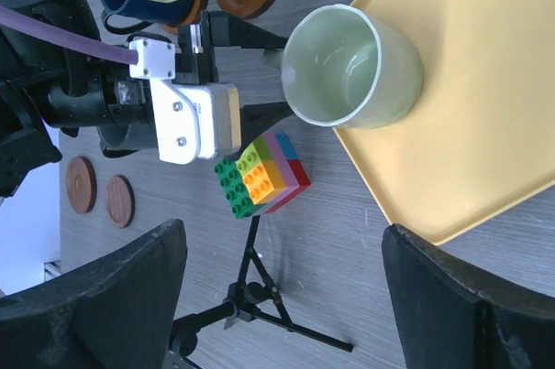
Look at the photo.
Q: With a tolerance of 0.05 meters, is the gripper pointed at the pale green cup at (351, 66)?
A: no
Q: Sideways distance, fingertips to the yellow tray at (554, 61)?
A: right by 0.187 meters
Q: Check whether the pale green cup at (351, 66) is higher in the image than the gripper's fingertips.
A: yes
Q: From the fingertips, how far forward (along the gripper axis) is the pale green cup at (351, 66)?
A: 0.226 meters
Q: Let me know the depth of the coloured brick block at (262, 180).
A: 0.381 meters
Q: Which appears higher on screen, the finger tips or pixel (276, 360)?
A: the finger tips
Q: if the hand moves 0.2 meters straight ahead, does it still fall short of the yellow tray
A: no
